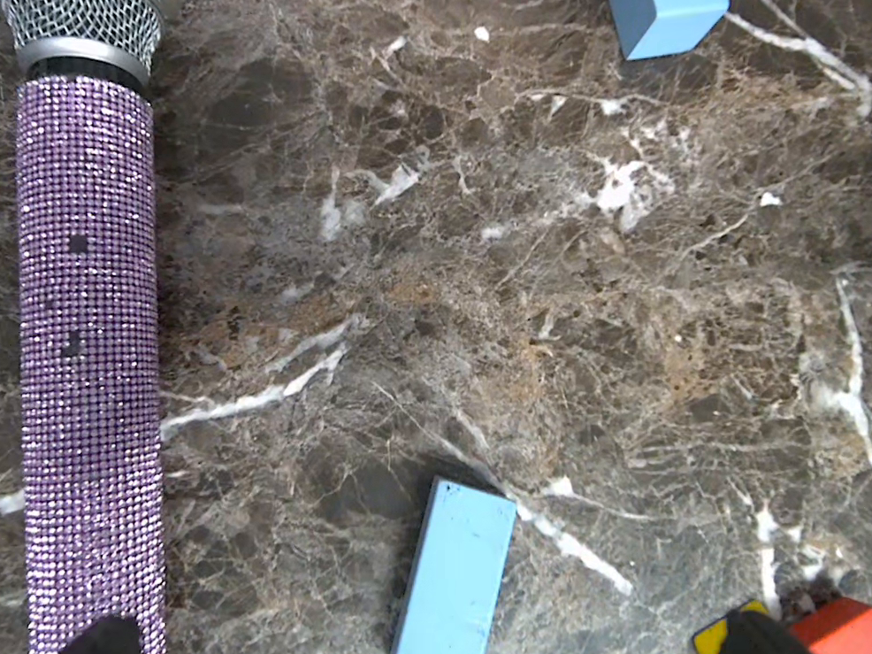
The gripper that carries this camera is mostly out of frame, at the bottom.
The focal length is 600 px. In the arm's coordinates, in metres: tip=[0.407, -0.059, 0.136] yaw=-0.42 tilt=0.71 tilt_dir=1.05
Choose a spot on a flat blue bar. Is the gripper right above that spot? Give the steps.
Flat blue bar: pixel (452, 589)
Spot straight below the gripper: (392, 535)
Offset right in the image: about 0.020 m
Offset up in the image: about -0.014 m
Image right, in the arm's axes = (cos(yaw), sin(yaw)) = (cos(-0.42), sin(-0.42)) = (0.913, -0.408)
Image up, in the arm's axes = (-sin(yaw), cos(yaw)) = (0.408, 0.913)
Move = offset right * image right + offset up * image up = 0.020 * (0.913, -0.408) + (-0.014) * (0.408, 0.913) = (0.013, -0.021) m
New position = tip + move = (0.407, -0.059) + (0.013, -0.021) = (0.420, -0.080) m
Length of the move = sqrt(0.013^2 + (-0.021)^2) = 0.025 m
Lined up (within 0.02 m)? 0.025 >= 0.02, so no
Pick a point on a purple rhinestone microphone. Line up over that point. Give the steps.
Purple rhinestone microphone: pixel (90, 336)
Spot straight below the gripper: (392, 535)
Offset right in the image: about -0.091 m
Offset up in the image: about 0.058 m
Image right, in the arm's axes = (cos(yaw), sin(yaw)) = (cos(-0.42), sin(-0.42)) = (0.913, -0.408)
Image up, in the arm's axes = (-sin(yaw), cos(yaw)) = (0.408, 0.913)
Move = offset right * image right + offset up * image up = -0.091 * (0.913, -0.408) + 0.058 * (0.408, 0.913) = (-0.059, 0.090) m
New position = tip + move = (0.407, -0.059) + (-0.059, 0.090) = (0.348, 0.031) m
Length of the move = sqrt((-0.059)^2 + 0.090^2) = 0.108 m
Lined up to begin with (within 0.02 m)? 0.108 >= 0.02, so no
